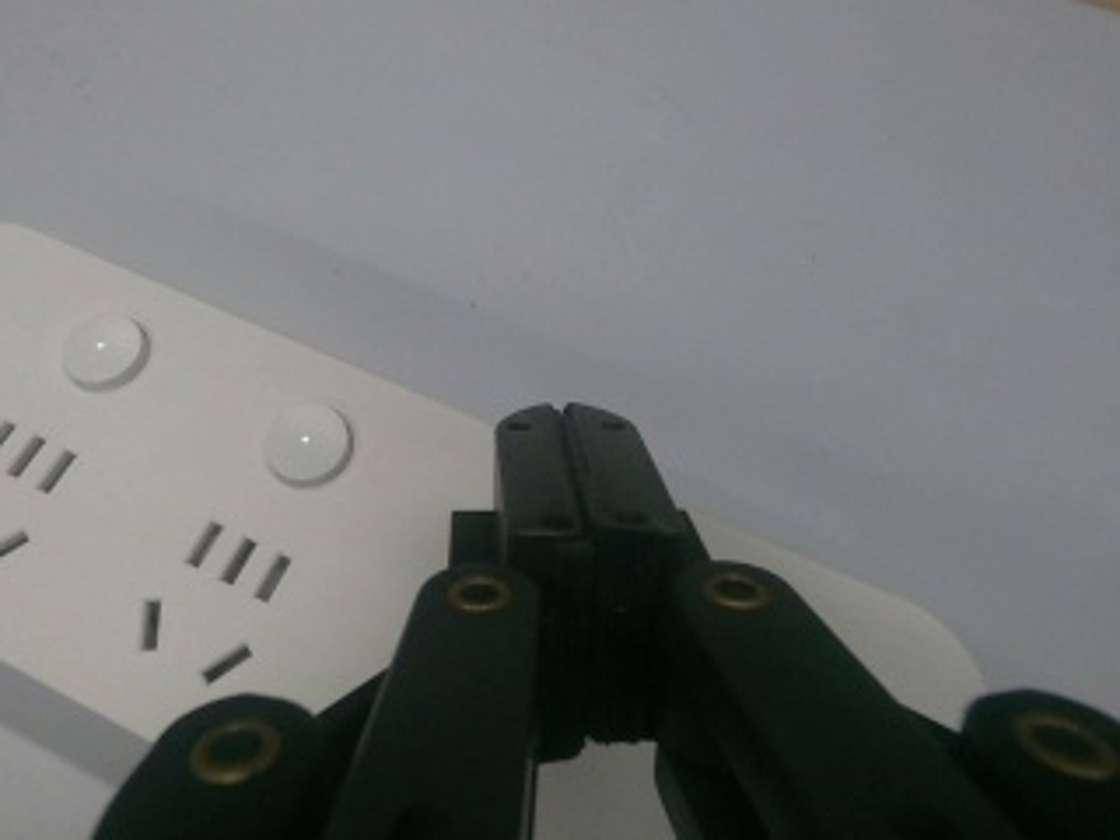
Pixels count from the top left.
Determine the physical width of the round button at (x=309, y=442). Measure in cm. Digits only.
1.5

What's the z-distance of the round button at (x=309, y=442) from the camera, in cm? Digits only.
12.7

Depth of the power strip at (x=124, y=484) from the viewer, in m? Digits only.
0.125

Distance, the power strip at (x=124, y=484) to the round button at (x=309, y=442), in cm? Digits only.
3.1

